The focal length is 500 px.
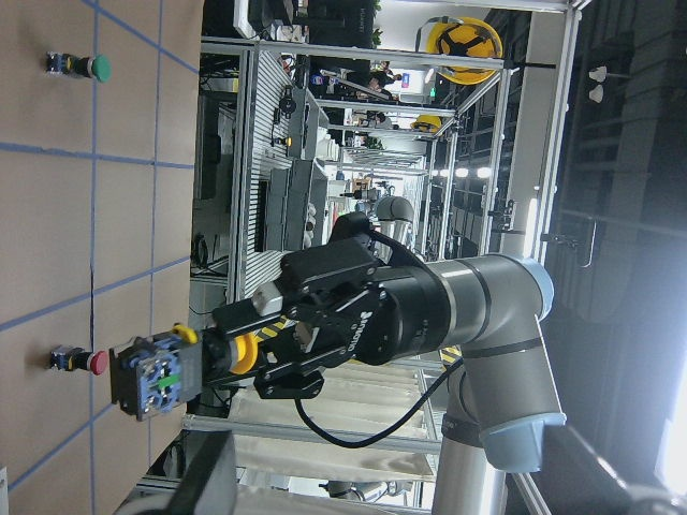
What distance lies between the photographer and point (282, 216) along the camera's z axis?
81.16 inches

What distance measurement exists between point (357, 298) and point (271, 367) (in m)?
0.08

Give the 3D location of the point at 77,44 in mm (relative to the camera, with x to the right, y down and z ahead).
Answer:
(-419, -336, 773)

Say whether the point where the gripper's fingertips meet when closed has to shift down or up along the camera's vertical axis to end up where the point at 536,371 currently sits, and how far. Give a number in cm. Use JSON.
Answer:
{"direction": "down", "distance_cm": 4.0}

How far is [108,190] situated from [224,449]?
891mm

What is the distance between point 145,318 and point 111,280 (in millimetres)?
183

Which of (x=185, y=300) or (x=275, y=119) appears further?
(x=275, y=119)

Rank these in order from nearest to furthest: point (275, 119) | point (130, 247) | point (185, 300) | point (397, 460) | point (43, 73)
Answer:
point (43, 73), point (130, 247), point (185, 300), point (275, 119), point (397, 460)

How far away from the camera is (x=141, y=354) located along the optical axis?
0.29 metres

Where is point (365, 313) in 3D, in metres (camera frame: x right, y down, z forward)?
(0.014, 0.041, 0.372)

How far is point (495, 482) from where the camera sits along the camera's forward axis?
0.54 m

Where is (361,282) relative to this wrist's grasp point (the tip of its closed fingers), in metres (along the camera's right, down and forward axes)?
(-0.001, -0.040, 0.212)

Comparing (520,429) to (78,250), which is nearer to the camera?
(520,429)

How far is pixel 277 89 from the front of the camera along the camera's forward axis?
221.7 cm

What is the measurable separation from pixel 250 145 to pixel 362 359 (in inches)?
64.21

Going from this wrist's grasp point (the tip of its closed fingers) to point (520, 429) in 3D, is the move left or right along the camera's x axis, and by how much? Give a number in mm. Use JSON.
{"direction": "right", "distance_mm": 135}

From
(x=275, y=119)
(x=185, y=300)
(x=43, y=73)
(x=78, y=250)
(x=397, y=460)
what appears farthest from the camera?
(x=397, y=460)

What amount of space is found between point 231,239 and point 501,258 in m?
1.60

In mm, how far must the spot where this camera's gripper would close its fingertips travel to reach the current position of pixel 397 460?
2507

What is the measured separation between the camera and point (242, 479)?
230.3cm

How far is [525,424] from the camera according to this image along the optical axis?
1.387ft

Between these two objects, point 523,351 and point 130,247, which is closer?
point 523,351

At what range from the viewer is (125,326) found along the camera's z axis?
40.14 inches

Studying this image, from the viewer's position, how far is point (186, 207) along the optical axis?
127.9cm

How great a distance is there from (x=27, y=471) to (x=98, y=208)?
433 millimetres

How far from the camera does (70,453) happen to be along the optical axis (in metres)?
0.86

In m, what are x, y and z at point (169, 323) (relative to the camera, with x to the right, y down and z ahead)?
(-0.442, 0.160, 1.241)
